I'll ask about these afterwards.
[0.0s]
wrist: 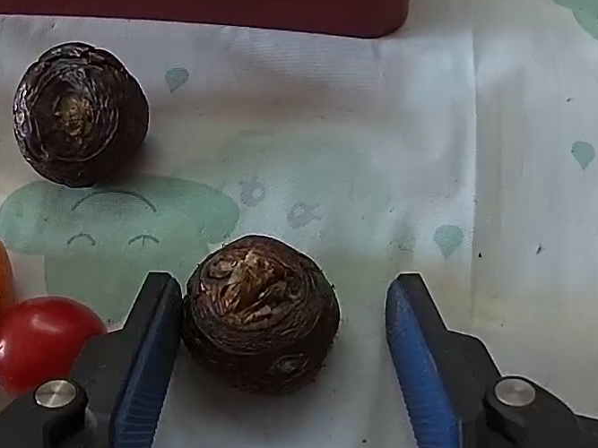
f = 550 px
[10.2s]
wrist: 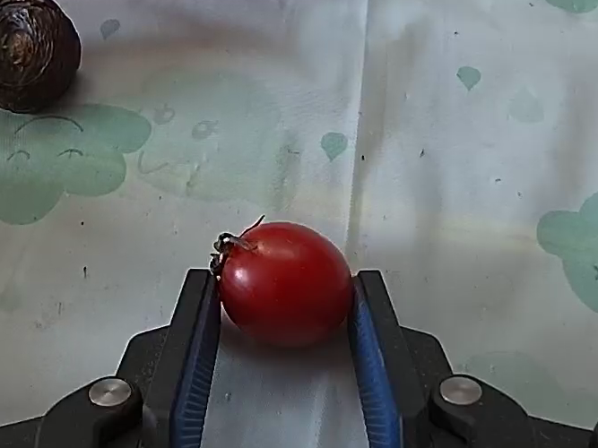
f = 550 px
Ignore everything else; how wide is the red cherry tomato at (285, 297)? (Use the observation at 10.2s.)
Just about 2.7 cm.
